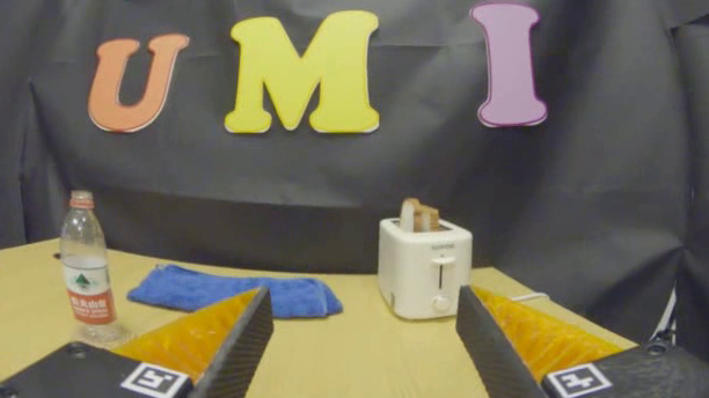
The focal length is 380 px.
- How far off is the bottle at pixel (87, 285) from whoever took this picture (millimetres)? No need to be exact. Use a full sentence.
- Looking through the camera, the bottle at pixel (87, 285) is about 342 mm away.
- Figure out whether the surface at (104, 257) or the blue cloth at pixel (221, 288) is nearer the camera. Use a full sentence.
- Between the blue cloth at pixel (221, 288) and the surface at (104, 257), the one closer to the camera is the surface at (104, 257).
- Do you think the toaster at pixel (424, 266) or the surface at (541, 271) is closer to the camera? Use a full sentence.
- Of the surface at (541, 271) and the toaster at pixel (424, 266), the one nearer the lens is the toaster at pixel (424, 266).
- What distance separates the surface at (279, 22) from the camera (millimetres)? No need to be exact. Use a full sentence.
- In camera coordinates, the surface at (279, 22) has a depth of 757 mm.
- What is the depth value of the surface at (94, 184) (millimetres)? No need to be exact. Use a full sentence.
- Relative to the camera, the surface at (94, 184) sits at a depth of 832 mm.
